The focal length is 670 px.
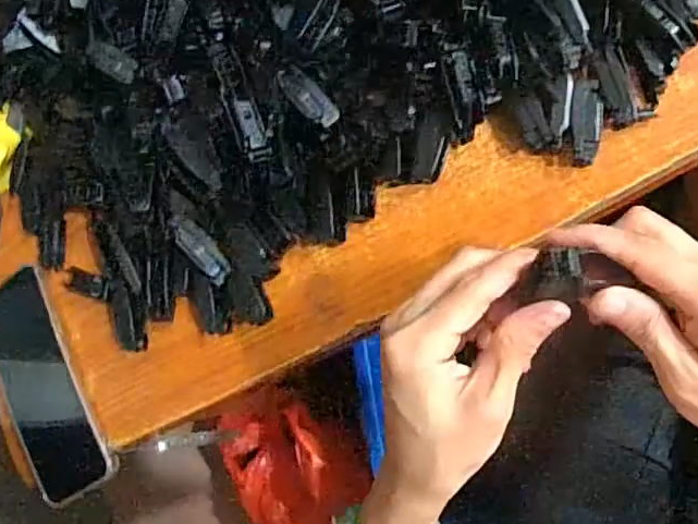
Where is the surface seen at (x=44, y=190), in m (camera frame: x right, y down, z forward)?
(-0.243, -0.045, 0.485)

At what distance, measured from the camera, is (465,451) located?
277mm

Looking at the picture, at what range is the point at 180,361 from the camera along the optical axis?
0.443m

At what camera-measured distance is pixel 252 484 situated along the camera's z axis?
0.946 m

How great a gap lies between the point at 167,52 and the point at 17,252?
8.71 inches

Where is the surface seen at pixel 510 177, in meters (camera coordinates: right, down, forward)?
(0.094, -0.049, 0.381)

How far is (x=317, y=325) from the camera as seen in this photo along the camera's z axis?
41.3 centimetres

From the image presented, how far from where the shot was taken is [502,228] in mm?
380

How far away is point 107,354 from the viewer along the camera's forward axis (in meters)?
0.467

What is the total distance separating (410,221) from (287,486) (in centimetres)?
63.7

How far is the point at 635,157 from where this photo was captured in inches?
13.98

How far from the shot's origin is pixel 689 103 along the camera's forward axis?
1.136ft

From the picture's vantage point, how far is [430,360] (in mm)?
269

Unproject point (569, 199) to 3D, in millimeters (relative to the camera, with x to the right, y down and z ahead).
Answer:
(126, -35, 369)
